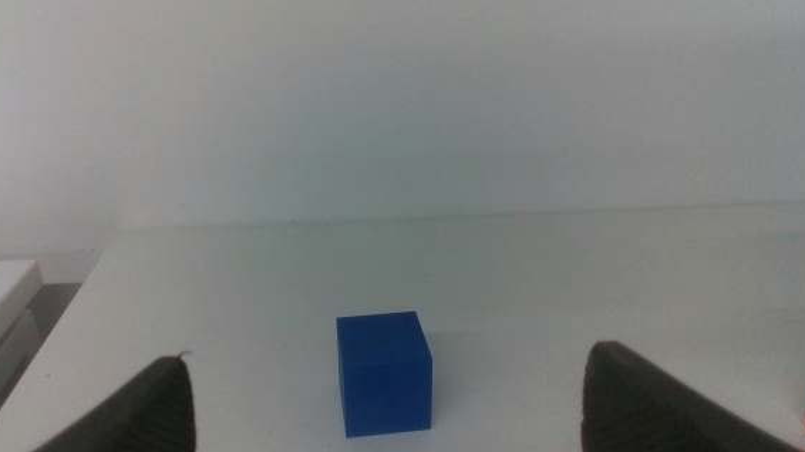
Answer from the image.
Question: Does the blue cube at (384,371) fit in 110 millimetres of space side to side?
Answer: yes

